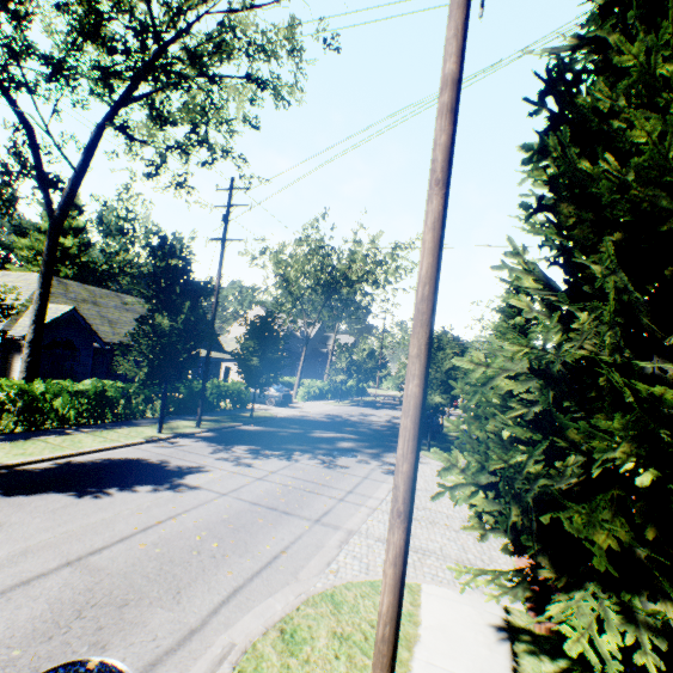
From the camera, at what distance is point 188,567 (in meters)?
6.38

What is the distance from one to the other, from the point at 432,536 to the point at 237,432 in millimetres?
11808

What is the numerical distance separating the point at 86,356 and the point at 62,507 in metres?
19.7

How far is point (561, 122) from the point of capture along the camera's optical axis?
5.27 metres

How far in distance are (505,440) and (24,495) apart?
1006 centimetres

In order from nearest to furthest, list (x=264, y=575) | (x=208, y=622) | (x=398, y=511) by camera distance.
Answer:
(x=398, y=511) → (x=208, y=622) → (x=264, y=575)

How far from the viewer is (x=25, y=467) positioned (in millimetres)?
10070

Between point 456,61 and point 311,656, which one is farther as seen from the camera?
point 311,656

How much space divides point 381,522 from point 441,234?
795 cm

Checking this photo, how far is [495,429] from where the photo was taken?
17.4ft

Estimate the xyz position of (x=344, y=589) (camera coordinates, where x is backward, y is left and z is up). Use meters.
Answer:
(-6.18, -0.14, -4.19)

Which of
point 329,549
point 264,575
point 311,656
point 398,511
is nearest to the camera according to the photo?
point 398,511

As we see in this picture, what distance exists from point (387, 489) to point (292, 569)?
597 centimetres

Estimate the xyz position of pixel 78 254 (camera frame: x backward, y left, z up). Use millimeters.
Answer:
(-57195, 38754, 12319)

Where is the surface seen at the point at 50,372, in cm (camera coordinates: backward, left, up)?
(-2285, 1733, -219)

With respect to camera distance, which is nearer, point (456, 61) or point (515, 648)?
point (456, 61)

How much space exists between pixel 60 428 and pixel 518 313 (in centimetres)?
3402

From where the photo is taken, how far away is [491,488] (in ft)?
14.1

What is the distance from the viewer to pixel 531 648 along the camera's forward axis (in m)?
5.37

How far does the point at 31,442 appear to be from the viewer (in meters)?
12.0

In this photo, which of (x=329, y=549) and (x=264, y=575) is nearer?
(x=264, y=575)

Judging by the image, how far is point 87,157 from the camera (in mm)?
16447

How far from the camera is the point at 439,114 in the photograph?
3.82 metres
